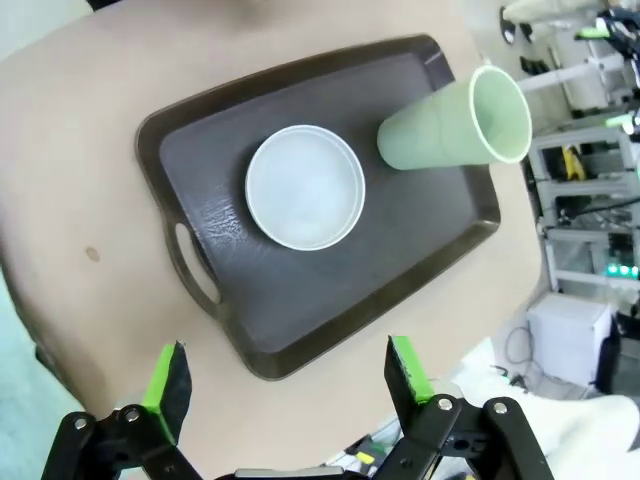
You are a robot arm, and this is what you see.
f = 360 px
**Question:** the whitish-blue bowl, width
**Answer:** about 4.5 inches

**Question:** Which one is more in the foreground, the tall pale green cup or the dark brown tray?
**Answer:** the tall pale green cup

